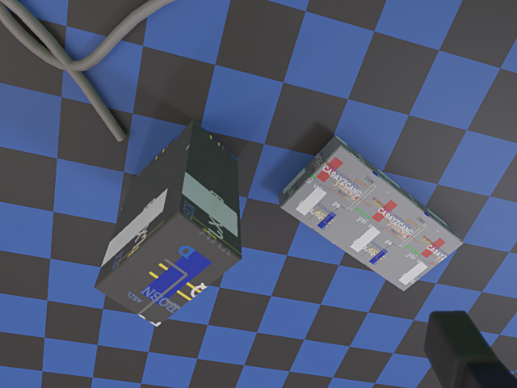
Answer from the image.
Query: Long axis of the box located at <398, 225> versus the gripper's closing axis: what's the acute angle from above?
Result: 40°
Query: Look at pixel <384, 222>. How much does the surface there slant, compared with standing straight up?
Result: 90°
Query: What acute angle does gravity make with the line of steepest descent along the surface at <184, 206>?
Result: 0°
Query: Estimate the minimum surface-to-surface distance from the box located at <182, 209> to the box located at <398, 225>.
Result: 1.6 inches
